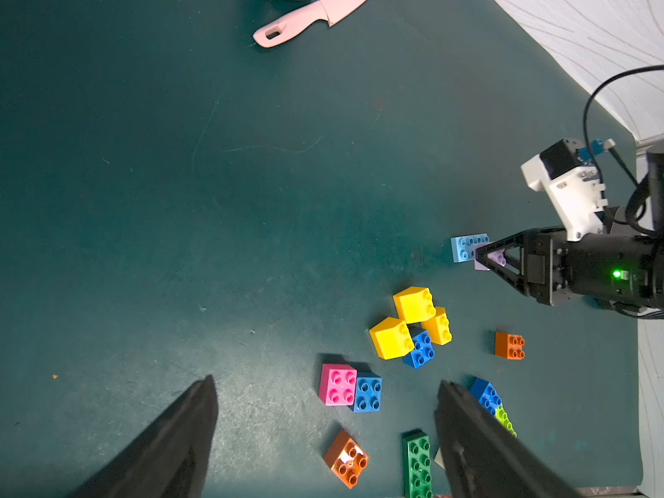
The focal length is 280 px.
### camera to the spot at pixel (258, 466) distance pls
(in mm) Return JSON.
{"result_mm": 255}

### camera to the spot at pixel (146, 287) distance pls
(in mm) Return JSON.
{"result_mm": 226}

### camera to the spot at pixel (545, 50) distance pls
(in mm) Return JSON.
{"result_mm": 520}

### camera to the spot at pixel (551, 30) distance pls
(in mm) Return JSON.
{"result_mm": 492}

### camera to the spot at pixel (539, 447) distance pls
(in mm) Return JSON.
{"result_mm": 427}

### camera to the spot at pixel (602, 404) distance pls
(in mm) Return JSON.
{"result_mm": 516}

